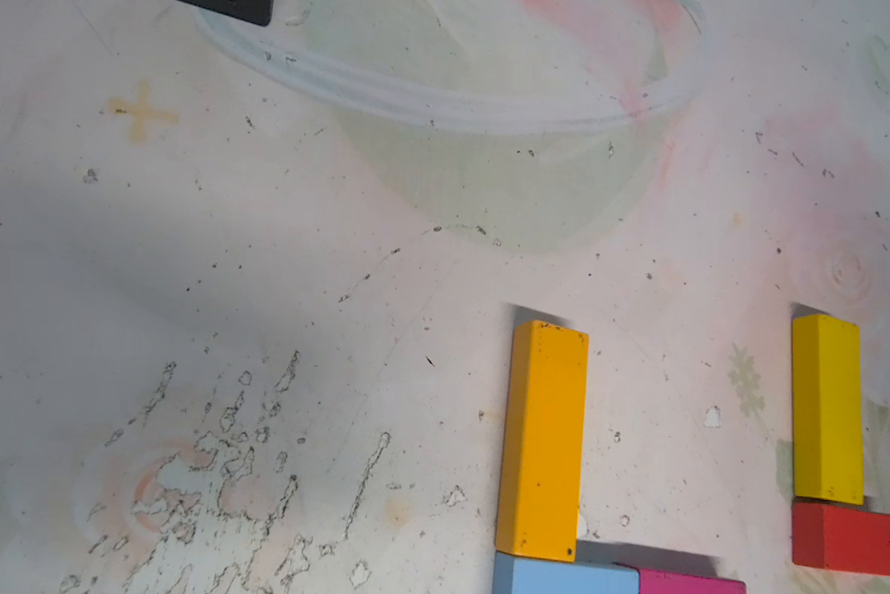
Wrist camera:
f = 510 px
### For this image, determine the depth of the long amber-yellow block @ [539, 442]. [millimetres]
205 mm

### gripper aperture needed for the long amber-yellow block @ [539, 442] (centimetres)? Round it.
3 cm

